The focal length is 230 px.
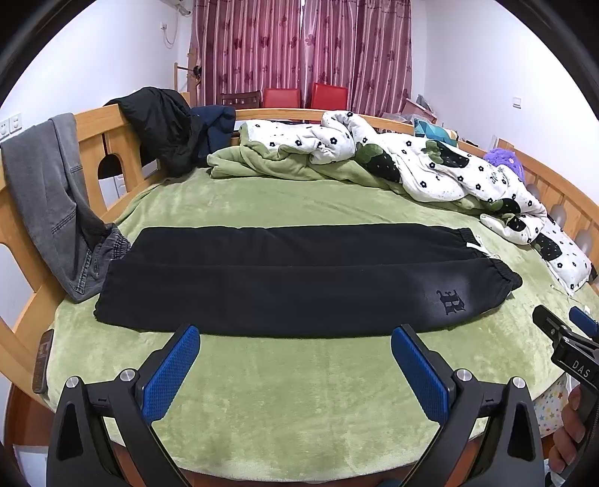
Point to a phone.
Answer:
(42, 360)

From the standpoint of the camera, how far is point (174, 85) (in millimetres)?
1415

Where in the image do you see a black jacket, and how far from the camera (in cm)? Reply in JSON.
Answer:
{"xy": [161, 124], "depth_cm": 63.4}

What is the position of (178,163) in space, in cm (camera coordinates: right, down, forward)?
(-46.1, -38.2, 77.0)

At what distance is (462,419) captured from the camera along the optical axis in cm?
4.6

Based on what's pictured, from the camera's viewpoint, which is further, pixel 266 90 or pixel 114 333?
pixel 266 90

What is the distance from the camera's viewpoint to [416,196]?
2.441ft

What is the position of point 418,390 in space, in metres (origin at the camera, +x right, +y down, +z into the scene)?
(0.054, 0.057, 0.079)

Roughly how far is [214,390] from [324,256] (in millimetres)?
336

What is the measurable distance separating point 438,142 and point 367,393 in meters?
0.985

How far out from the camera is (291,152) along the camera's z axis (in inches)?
30.94

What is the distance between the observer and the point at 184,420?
0.709ft

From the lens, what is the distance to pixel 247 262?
460mm

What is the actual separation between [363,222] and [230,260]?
1.209 ft

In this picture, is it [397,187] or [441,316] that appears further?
[397,187]

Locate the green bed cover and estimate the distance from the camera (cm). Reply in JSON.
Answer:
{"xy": [300, 393], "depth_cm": 26.4}

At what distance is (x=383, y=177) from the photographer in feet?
2.610

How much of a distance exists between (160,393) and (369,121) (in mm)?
1226

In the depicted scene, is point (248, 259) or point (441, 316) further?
point (248, 259)

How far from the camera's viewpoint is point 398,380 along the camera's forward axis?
0.276 meters
